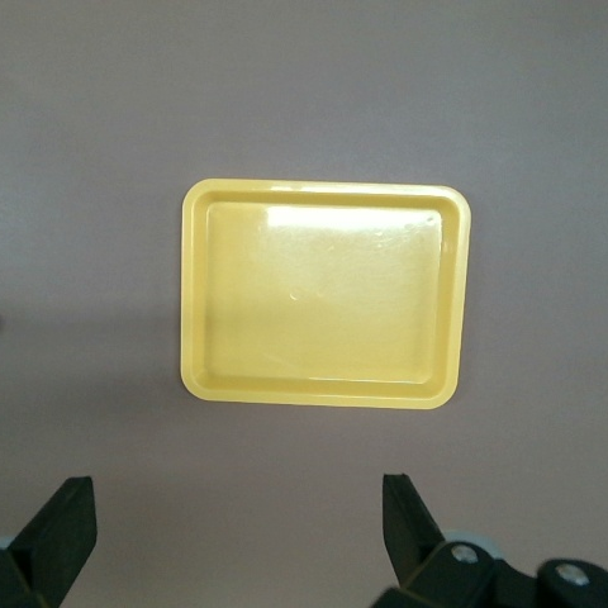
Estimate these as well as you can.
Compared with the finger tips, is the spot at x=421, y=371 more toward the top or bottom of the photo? The spot at x=421, y=371 is nearer the top of the photo than the finger tips.
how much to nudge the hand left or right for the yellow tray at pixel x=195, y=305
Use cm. Should be 7.6 cm left.
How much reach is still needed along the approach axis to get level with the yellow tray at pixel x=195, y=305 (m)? Roughly 0.432 m.
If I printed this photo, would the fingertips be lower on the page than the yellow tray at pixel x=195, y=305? Yes.
